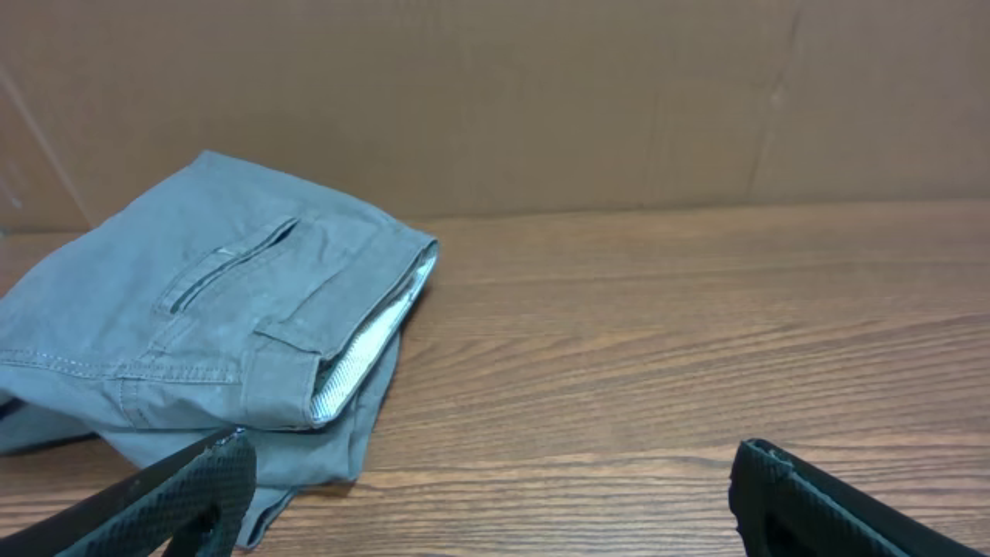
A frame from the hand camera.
How close are the fingertips to the grey cloth seen at 208,317, distance-wise?
270 mm
